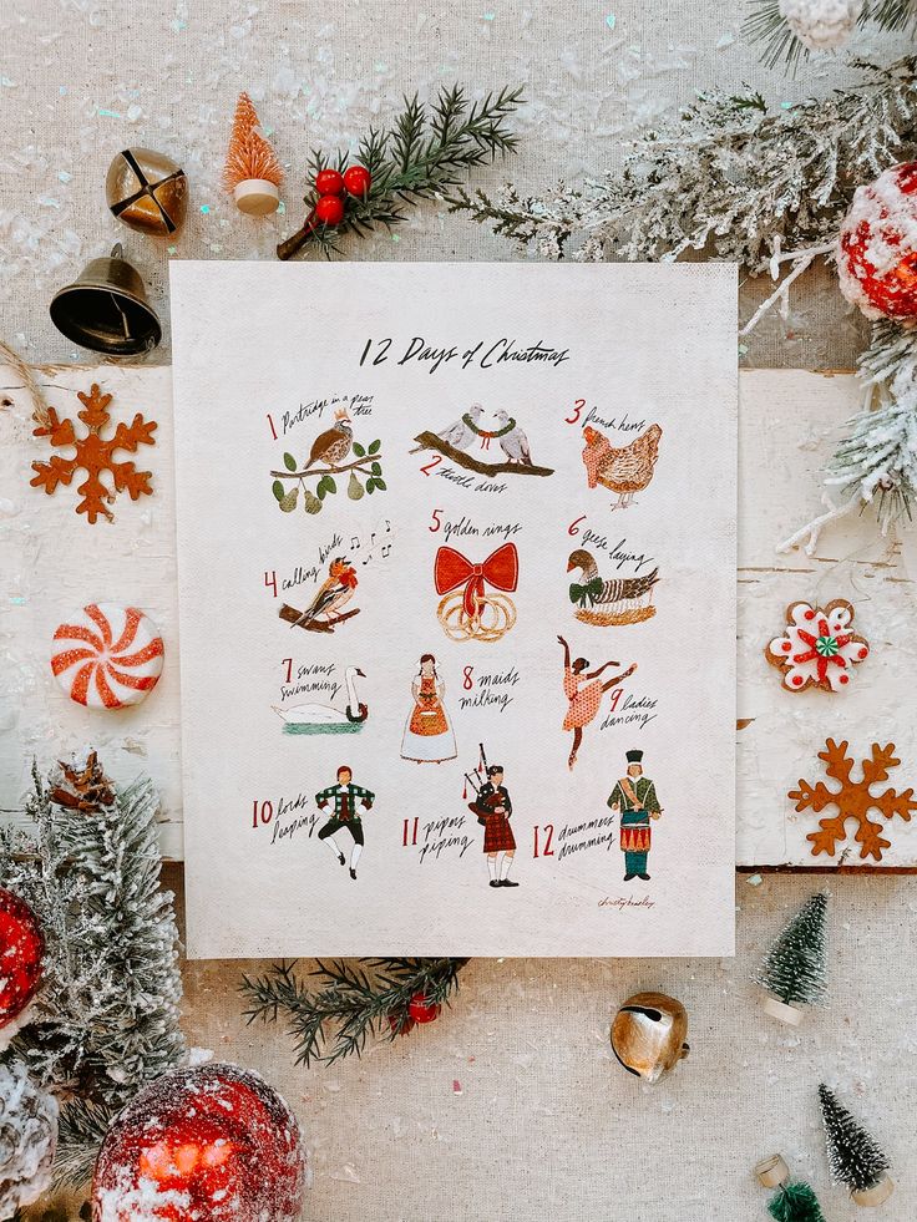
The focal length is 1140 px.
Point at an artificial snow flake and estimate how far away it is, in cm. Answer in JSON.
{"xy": [94, 455], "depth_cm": 41.4}
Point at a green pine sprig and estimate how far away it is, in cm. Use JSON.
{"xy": [411, 162], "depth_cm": 41.8}
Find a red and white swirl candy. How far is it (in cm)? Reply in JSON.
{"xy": [107, 655], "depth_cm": 41.1}
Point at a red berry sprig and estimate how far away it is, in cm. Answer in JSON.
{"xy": [332, 201], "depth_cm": 41.0}
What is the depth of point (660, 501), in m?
0.415
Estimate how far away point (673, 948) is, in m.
0.417
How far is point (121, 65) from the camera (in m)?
0.423
